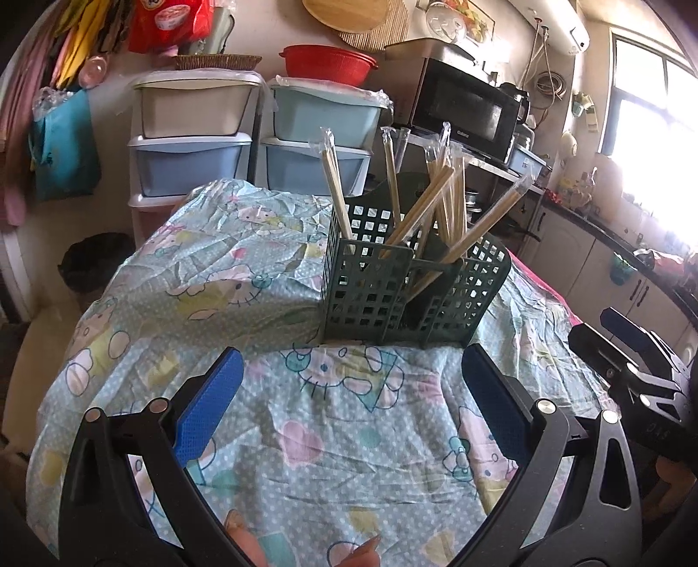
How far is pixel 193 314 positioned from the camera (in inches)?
9.08

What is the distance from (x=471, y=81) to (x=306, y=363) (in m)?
0.938

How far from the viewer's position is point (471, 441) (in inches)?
6.97

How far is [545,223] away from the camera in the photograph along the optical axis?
4.236ft

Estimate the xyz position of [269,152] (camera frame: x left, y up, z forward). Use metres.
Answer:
(0.212, 0.338, 0.651)

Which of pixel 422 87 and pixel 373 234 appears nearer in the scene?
pixel 373 234

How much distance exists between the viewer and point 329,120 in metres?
0.623

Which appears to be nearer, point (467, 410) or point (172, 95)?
point (467, 410)

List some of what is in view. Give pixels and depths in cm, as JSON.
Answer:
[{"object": "dark green lattice utensil caddy", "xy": [371, 296], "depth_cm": 23.5}]

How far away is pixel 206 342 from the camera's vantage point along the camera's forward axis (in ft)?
0.692

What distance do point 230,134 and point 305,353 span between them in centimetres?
61.9

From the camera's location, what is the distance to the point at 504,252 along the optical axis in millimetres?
237

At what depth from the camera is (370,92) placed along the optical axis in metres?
0.612

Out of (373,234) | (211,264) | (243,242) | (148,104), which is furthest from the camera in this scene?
(148,104)

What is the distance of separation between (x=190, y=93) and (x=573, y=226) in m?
1.818

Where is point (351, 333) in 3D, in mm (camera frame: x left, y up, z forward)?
(-3, -53, 254)

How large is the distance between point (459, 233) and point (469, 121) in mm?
737

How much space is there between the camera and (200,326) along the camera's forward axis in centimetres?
22.2
